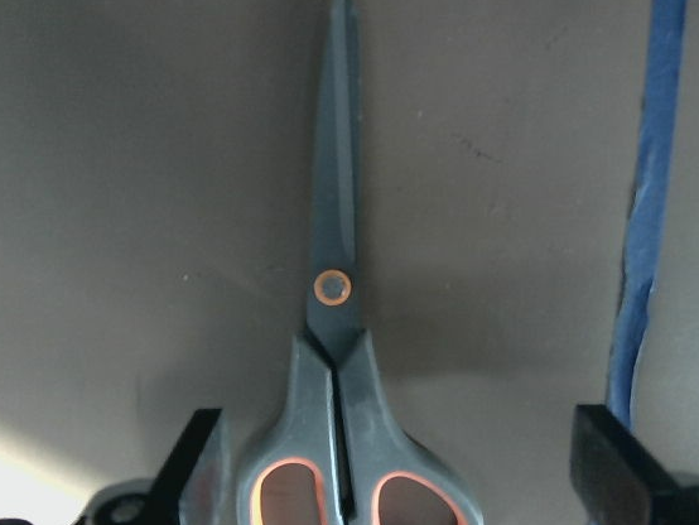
Operator: The handle at <300, 438> sideways from the fingers: how far? Tell me briefly.
Robot: 29 millimetres left or so.
Operator: distance camera the handle at <300, 438>
Tell me briefly.
Robot: Close to 178 millimetres.
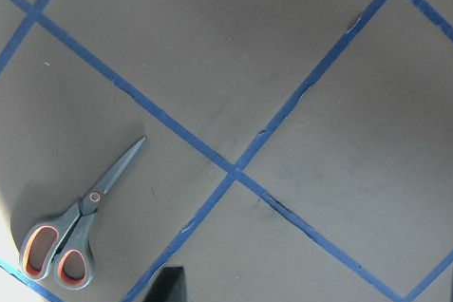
Operator: The handle at <46, 235> sideways from the fingers: how far? Tell me briefly.
Robot: 268 millimetres left or so.
Operator: distance camera the handle at <46, 235>
Tell me briefly.
Robot: Close to 460 millimetres.
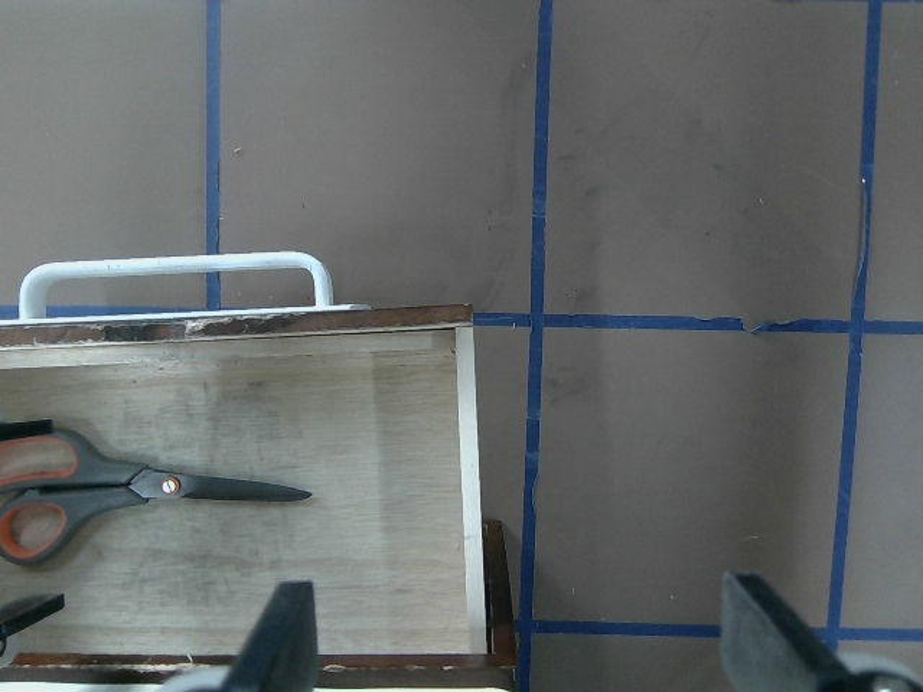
Operator: The white bar handle at <43, 277> sideways from the fingers: how far? Tell me briefly.
Robot: 238 millimetres left or so.
Operator: distance camera the white bar handle at <43, 277>
Tell me briefly.
Robot: Close to 357 millimetres.
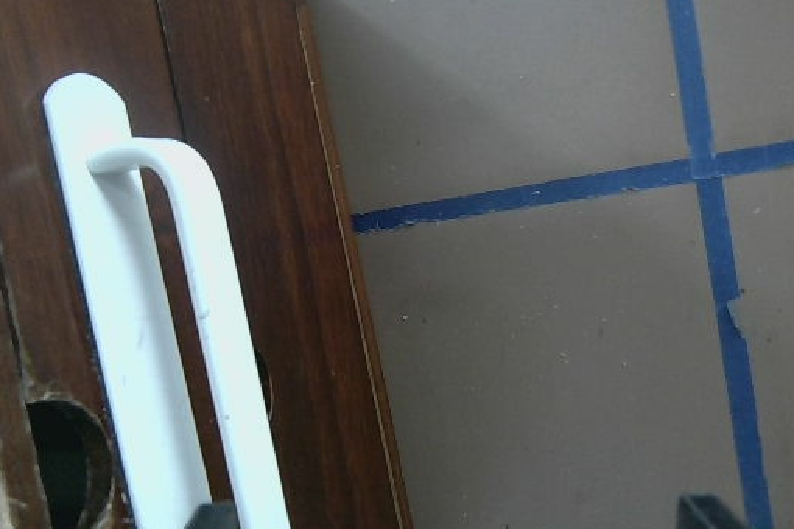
Operator: The white bar handle at <78, 101> sideways from the fingers: how far? Tell me briefly.
Robot: 88 millimetres left or so.
Operator: distance camera the white bar handle at <78, 101>
Tell me briefly.
Robot: Close to 170 millimetres.
